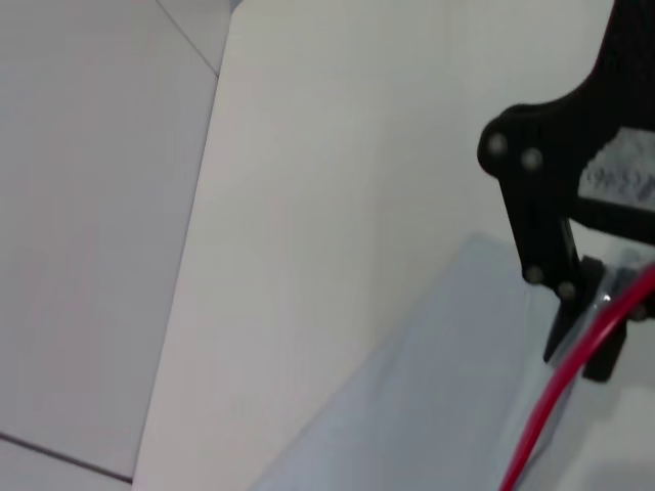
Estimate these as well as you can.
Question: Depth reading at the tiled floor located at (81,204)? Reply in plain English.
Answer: By my estimate, the tiled floor located at (81,204) is 40.0 centimetres from the camera.

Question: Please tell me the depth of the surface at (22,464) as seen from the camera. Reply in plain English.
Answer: The distance from the camera to the surface at (22,464) is 34.4 centimetres.

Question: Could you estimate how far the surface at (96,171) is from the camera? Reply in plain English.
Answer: From where the picture was taken, the surface at (96,171) is about 41.4 centimetres away.

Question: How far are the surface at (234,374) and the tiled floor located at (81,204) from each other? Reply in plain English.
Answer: The distance separating the surface at (234,374) and the tiled floor located at (81,204) is roughly 14.6 centimetres.

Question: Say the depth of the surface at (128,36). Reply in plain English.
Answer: The camera sees the surface at (128,36) at a depth of 45.0 centimetres.

